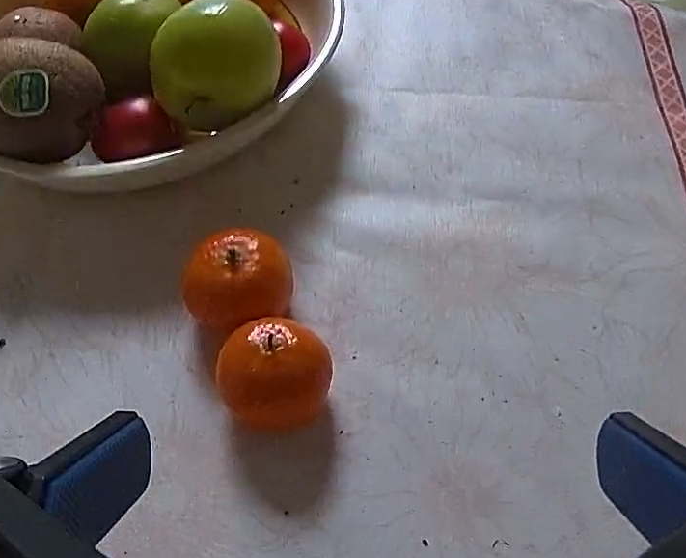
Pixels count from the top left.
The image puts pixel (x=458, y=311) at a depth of 0.26 m.
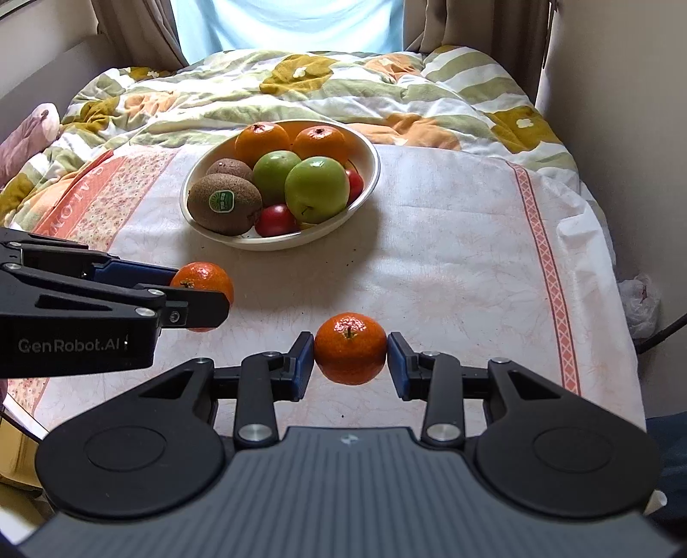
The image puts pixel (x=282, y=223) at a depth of 0.26 m.
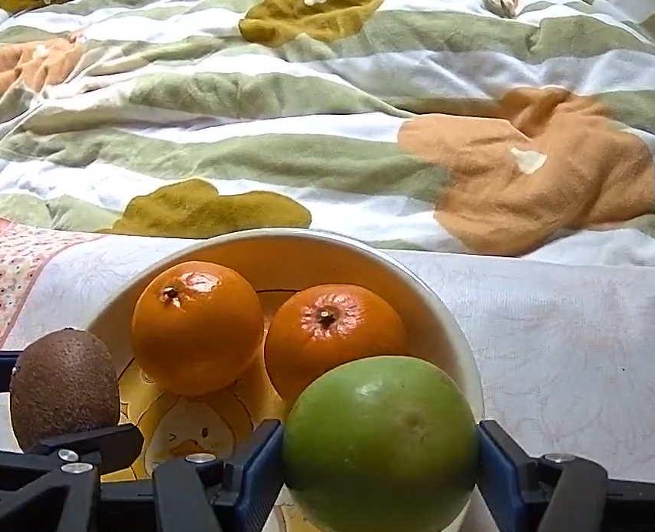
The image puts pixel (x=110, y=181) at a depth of 0.73 m.
